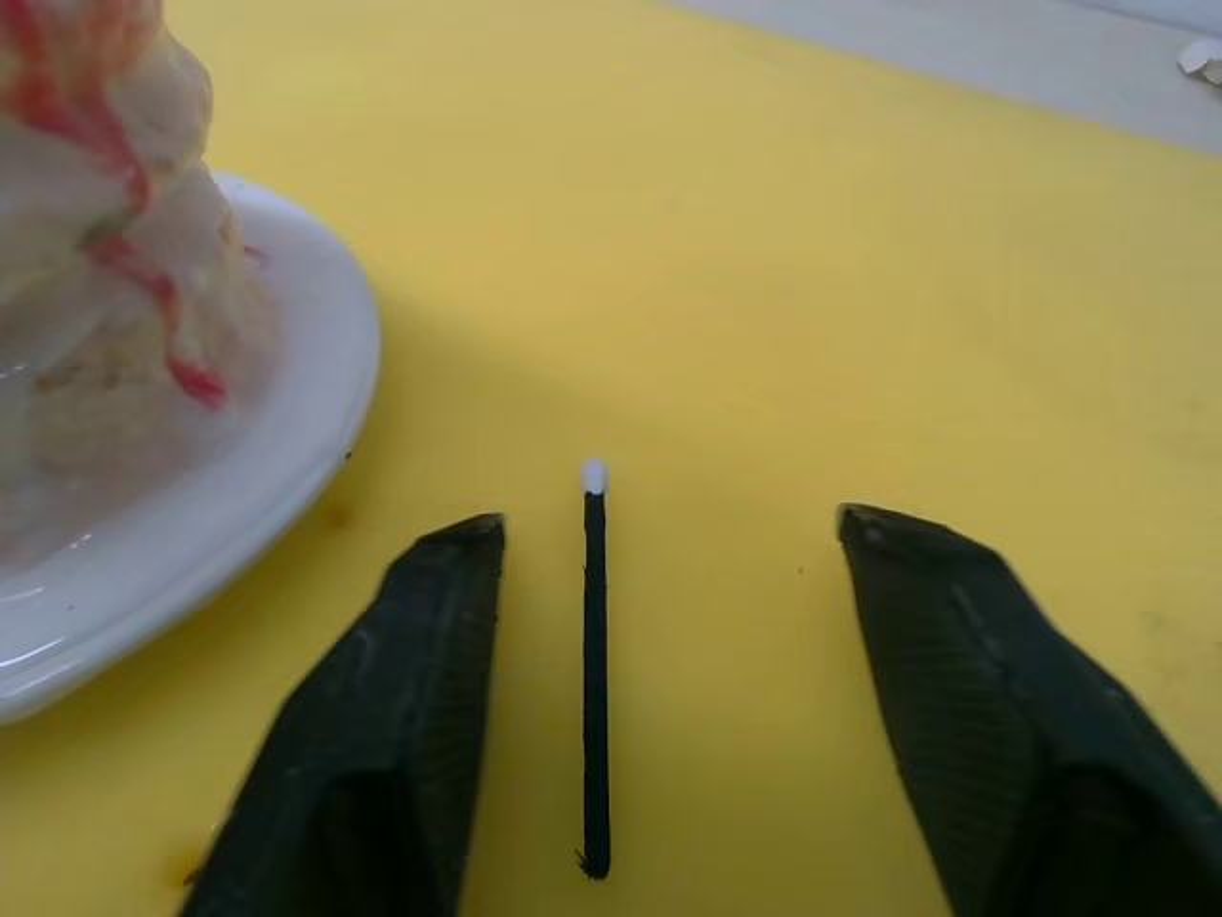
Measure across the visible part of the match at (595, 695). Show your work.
Real size: about 5.6 cm
Edges: (595, 459), (595, 879)
Size in the image = 879 - 459 = 420 px
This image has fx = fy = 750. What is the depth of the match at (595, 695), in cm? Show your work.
Distance from the camera = focal length * real size / size in the image = 750 * 5.6 / 420 = 10.0 cm
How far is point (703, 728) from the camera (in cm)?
9.0
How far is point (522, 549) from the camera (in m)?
0.10
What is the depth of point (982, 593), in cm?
7.3
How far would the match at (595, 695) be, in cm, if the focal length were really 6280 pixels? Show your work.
Distance from the camera = focal length * real size / size in the image = 6280 * 5.6 / 420 = 83.7 cm
